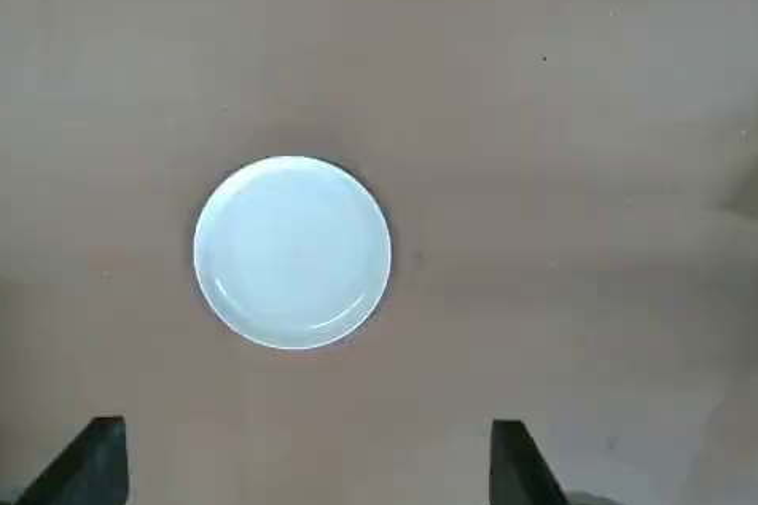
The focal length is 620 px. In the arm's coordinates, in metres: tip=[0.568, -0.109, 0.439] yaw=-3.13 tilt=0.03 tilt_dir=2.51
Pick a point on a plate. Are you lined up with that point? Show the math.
Plate: at (290, 236)
Where the gripper would land: (333, 217)
Error right in the picture ≈ -0.041 m
Error up in the picture ≈ -0.018 m
Picture right, in the arm's axes = (cos(yaw), sin(yaw)) = (cos(-3.13), sin(-3.13)) = (-1.000, -0.012)
Picture up, in the arm's axes = (-sin(yaw), cos(yaw)) = (0.012, -1.000)
Move = error right · picture right + error up · picture up = -0.041 · (-1.000, -0.012) + (-0.018) · (0.012, -1.000) = (0.041, 0.018) m
New position = tip + move = (0.568, -0.109) + (0.041, 0.018) = (0.609, -0.091) m
Length of the move = √(0.041² + 0.018²) = 0.045 m
Lined up (within 0.02 m)? 0.045 ≥ 0.02, so no
